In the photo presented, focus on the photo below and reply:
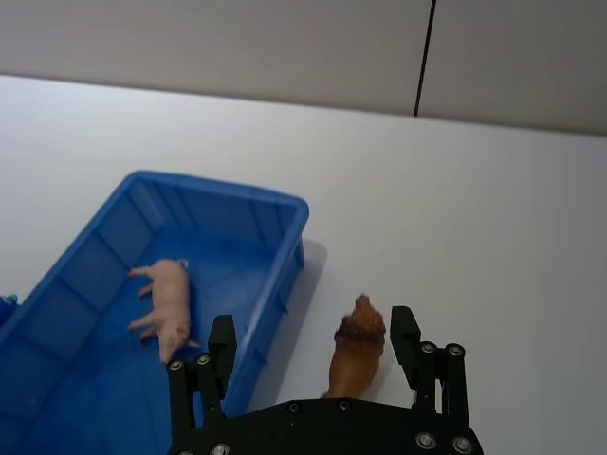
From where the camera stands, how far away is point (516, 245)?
34.2cm

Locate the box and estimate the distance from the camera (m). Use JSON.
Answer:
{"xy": [219, 186], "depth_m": 0.331}

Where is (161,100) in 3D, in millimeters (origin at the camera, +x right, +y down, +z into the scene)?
(-208, -189, 551)

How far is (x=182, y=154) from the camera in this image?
18.59 inches

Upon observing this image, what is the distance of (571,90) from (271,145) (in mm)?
336

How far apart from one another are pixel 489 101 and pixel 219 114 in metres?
0.344

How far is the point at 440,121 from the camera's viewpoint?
456 mm

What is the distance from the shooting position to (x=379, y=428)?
0.339 feet

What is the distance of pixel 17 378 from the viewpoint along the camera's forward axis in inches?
10.63

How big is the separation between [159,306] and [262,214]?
0.374ft

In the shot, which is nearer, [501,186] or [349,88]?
[501,186]

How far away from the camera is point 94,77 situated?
598 mm

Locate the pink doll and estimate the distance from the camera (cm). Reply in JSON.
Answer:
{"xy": [170, 300], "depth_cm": 30.7}

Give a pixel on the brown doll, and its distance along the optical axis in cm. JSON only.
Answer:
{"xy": [360, 343], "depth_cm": 24.2}

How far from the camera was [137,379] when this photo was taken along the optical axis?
299mm

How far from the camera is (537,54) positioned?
1.247 ft

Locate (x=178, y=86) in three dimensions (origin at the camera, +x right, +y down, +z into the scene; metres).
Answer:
(-0.186, -0.214, 0.563)

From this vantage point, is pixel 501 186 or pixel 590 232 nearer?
pixel 590 232

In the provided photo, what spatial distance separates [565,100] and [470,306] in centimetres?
27.1
